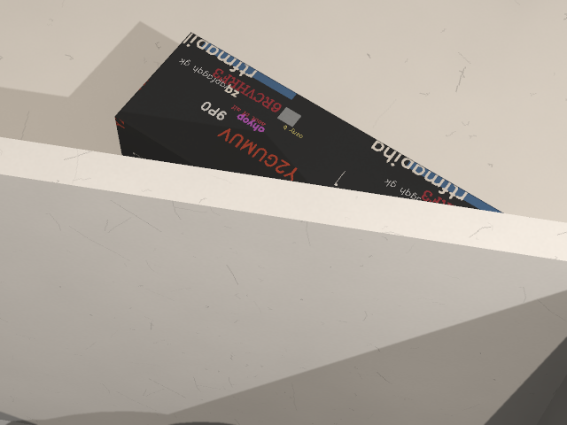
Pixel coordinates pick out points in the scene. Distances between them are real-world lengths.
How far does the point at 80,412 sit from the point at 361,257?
6.10 inches

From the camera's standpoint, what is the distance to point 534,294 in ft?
0.860

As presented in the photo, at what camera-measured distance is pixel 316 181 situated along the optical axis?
411 millimetres

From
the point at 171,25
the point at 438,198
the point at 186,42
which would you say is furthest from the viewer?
the point at 171,25

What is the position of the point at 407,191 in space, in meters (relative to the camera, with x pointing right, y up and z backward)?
(0.041, 0.007, -0.410)

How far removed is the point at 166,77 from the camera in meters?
0.430

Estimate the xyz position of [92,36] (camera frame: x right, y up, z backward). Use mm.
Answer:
(-74, 69, -481)

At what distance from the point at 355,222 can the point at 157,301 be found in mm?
69

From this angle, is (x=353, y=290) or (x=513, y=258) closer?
(x=513, y=258)

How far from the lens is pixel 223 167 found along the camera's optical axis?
0.413 m

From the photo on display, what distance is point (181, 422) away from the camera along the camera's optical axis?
1.232 feet

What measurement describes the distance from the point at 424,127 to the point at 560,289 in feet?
0.693

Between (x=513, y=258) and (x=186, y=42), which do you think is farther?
(x=186, y=42)

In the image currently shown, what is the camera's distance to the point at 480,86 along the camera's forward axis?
18.64 inches

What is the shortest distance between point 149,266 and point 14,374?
0.329 feet

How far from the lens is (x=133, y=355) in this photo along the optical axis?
13.09 inches

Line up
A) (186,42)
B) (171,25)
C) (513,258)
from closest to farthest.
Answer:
(513,258)
(186,42)
(171,25)

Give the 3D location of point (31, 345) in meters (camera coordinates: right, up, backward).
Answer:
(-0.069, -0.037, -0.339)

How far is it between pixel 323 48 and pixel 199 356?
19.0cm

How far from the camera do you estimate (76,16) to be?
486 millimetres

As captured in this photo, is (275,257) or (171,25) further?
(171,25)

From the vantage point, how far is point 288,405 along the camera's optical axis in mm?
347

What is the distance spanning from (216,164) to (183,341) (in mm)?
108
